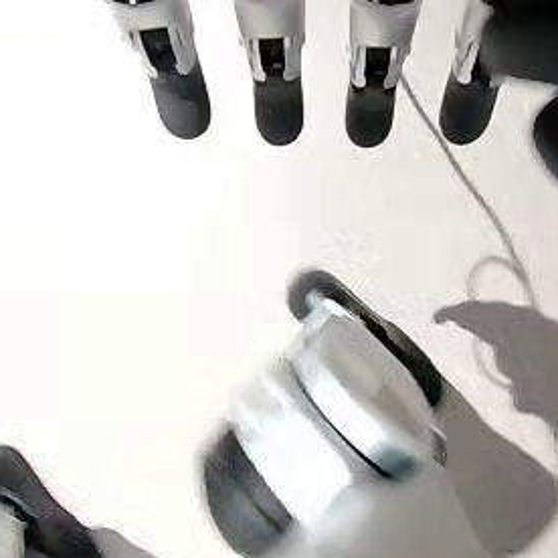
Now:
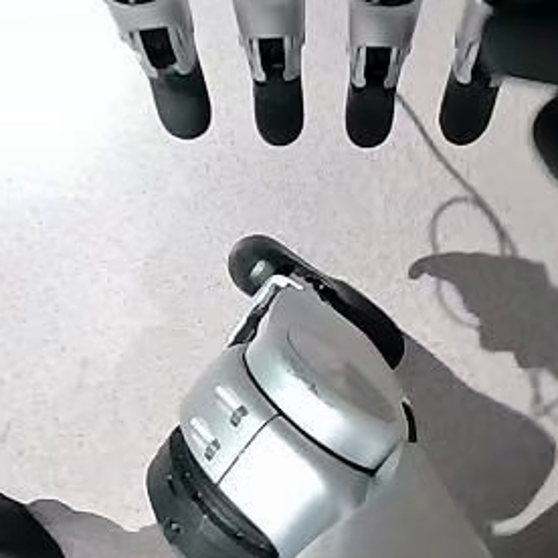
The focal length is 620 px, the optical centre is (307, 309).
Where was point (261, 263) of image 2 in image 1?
[314, 292]
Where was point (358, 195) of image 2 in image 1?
[411, 240]
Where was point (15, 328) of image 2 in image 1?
[87, 349]
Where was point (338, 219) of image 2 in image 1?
[391, 262]
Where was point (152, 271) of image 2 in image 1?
[215, 303]
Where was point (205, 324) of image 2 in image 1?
[260, 355]
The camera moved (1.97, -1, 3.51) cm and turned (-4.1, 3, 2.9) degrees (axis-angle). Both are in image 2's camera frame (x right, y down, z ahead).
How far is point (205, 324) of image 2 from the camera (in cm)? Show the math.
Match in image 1: (260, 355)
Lens distortion: small
Corrected for the turn = (260, 355) rotated by (4.1, -3, -2.9) degrees = (229, 314)
Parallax in x = 229 − 205 = 24 px
Pixels from centre = 229 − 307 = -78 px
Depth = (focal length × move right − pixels from centre × move ahead) ÷ parallax = (620 × 1.97 − (-78) × 3.51) ÷ 24 = (1221.4 − (-273.78)) ÷ 24 = 1495.18 ÷ 24 = 62.3 cm
